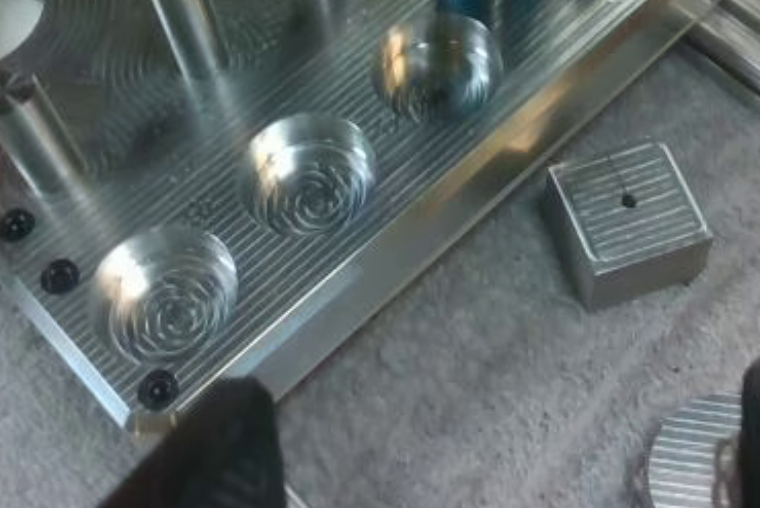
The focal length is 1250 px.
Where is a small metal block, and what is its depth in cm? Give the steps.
Position in the image: (631, 237)
Edges: (606, 155), (649, 291)
Apparent size = √((649 − 606)² + (291 − 155)²) = 143 px
Actual size ≈ 4.4 cm
Depth = focal length × actual size ÷ apparent size = 1250 × 4.4 ÷ 143 = 38.5 cm
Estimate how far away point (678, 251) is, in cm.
37.7
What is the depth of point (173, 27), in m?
0.359
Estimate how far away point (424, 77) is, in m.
0.383
